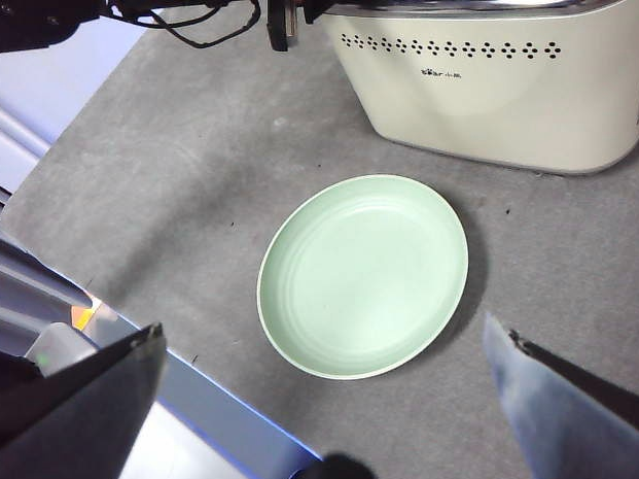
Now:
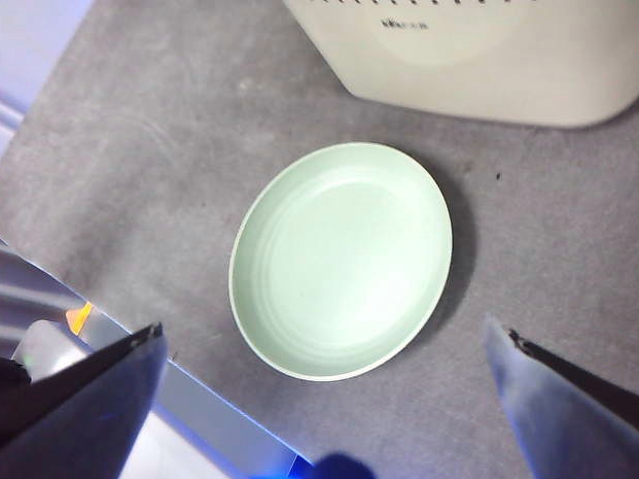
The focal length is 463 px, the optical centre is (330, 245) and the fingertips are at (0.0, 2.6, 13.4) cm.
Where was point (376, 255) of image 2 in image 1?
[396, 274]
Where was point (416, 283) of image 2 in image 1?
[433, 299]
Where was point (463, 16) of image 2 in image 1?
[492, 69]
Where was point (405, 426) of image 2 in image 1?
[417, 427]
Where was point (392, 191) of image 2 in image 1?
[414, 218]
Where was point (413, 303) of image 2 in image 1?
[429, 315]
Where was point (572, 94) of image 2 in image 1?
[575, 143]
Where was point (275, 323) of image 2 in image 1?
[299, 330]
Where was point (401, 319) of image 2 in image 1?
[417, 329]
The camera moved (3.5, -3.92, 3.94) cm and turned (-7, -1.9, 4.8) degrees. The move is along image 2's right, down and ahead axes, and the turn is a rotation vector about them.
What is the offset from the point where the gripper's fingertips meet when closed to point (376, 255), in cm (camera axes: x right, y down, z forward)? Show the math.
Same point in image 1: (396, 274)
Lens distortion: small
With the camera's turn undone = (396, 274) rotated by (7, 1.9, -4.8) degrees = (412, 211)
Shift in y = 211 − 255 = -44 px
Pixels from centre = 211 − 245 = -34 px
Depth = (focal length × move down − pixels from centre × move ahead) / shift = (463 × (-3.92) − (-34) × 3.94) / (-44) = (-1814.96 − (-133.96)) / (-44) = -1681 / (-44) = 38.2 cm
Right of the camera = (x − centre x) × depth / focal length = (376 − 330) × 38.2 / 463 = 3.8 cm
Down from the camera = (y − centre y) × depth / focal length = (255 − 245) × 38.2 / 463 = 0.8 cm
Offset = (right, down, depth) − fingertips = (3.8, 0.8, 38.2) − (0.0, 2.6, 13.4) = (3.8, -1.8, 24.8) cm
If I closed now, would that point be between the fingertips? no
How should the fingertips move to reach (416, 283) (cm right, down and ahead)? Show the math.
Same point in image 1: (433, 299)
Lens distortion: small
With the camera's turn undone = (433, 299) rotated by (7, 1.9, -4.8) degrees = (450, 233)
Shift in y = 233 − 283 = -50 px
Pixels from centre = 233 − 245 = -12 px
Depth = (focal length × move down − pixels from centre × move ahead) / shift = (463 × (-3.92) − (-12) × 3.94) / (-50) = (-1814.96 − (-47.28)) / (-50) = -1767.68 / (-50) = 35.4 cm
Right of the camera = (x − centre x) × depth / focal length = (416 − 330) × 35.4 / 463 = 6.6 cm
Down from the camera = (y − centre y) × depth / focal length = (283 − 245) × 35.4 / 463 = 2.9 cm
Offset = (right, down, depth) − fingertips = (6.6, 2.9, 35.4) − (0.0, 2.6, 13.4) = (6.6, 0.3, 22.0) cm
If I closed now, would that point be between the fingertips? no
